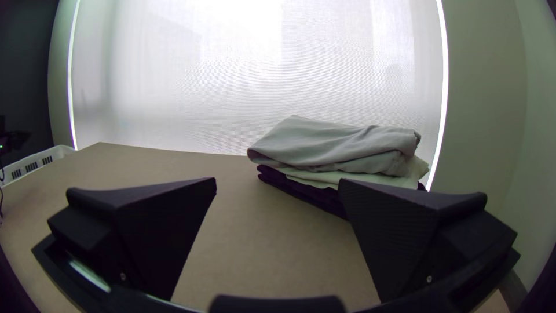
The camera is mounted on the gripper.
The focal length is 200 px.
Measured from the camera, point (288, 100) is 59.8 centimeters away.
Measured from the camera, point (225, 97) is 61.2 centimeters away.
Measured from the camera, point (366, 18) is 51.5 centimeters away.
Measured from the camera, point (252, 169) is 48.3 centimeters away.
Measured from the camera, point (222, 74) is 59.6 centimeters away.
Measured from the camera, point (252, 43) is 56.6 centimeters away.
